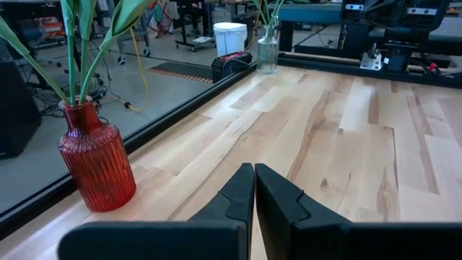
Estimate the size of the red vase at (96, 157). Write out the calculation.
Actual size ≈ 12.4 cm
Endpoints: (72, 106), (120, 206)
Apparent size = √((120 - 72)² + (206 - 106)²) = 111 px
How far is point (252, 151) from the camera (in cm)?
36.3
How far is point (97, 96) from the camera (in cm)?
259.9
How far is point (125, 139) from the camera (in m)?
0.369
